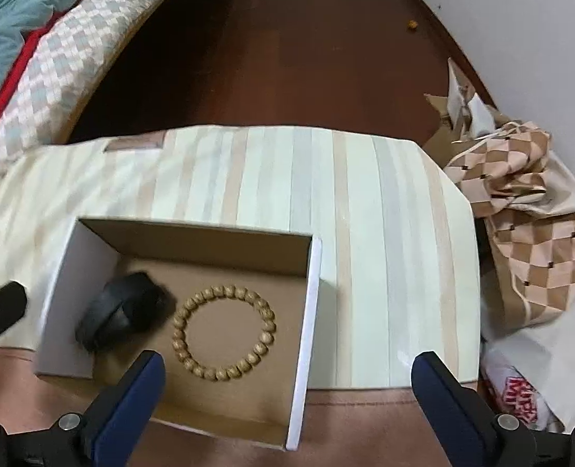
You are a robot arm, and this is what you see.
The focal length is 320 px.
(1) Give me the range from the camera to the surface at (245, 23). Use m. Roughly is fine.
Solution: 1.26 m
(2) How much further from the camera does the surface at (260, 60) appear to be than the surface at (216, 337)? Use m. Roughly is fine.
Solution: 0.87 m
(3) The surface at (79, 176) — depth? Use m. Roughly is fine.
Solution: 0.30 m
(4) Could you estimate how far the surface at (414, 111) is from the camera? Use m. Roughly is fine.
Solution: 0.96 m
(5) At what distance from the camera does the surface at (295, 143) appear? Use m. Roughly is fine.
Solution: 0.31 m
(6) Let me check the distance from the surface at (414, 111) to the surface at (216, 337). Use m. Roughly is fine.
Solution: 1.00 m
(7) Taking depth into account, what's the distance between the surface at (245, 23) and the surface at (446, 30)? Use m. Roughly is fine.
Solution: 0.92 m
